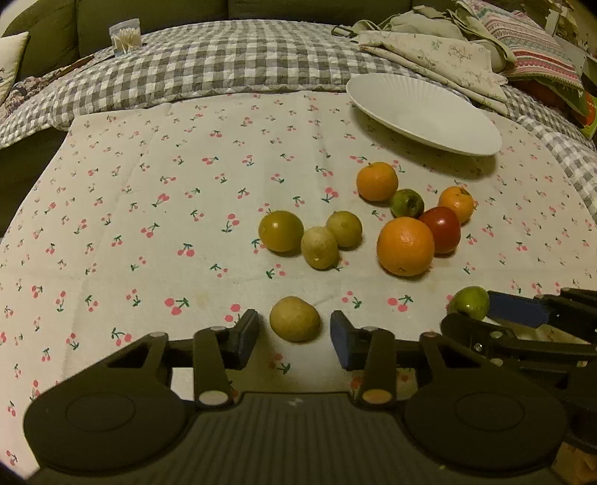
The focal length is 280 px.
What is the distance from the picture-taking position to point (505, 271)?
0.191 meters

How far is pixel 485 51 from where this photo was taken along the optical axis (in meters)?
0.377

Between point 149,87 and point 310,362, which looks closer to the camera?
point 310,362

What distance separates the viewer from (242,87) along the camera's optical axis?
0.337 metres

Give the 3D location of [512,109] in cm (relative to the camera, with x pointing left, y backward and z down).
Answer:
(-43.1, -36.7, -27.8)

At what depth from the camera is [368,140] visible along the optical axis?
0.291m

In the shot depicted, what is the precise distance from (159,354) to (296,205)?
0.170 metres

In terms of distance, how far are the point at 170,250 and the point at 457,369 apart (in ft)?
0.645

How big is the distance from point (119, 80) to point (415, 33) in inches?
25.31

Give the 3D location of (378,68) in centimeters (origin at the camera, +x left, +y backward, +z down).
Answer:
(-13.2, -35.4, -28.6)

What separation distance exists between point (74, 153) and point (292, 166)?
31.7 centimetres

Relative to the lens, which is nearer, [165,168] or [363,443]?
[363,443]

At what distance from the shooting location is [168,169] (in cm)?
25.3

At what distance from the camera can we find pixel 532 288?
0.594 feet

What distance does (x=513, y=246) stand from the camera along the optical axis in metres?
0.208

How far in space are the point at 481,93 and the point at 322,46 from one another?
299 mm

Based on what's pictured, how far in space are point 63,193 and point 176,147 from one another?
0.492ft

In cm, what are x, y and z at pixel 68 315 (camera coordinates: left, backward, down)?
(17.4, -15.7, 5.0)

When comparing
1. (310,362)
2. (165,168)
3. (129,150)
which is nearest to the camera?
(310,362)

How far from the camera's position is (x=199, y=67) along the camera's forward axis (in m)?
0.326

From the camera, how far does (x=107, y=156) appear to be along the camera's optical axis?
0.271 meters

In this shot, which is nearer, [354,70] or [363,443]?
[363,443]

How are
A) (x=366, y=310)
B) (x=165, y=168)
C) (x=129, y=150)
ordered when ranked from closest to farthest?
(x=366, y=310), (x=165, y=168), (x=129, y=150)
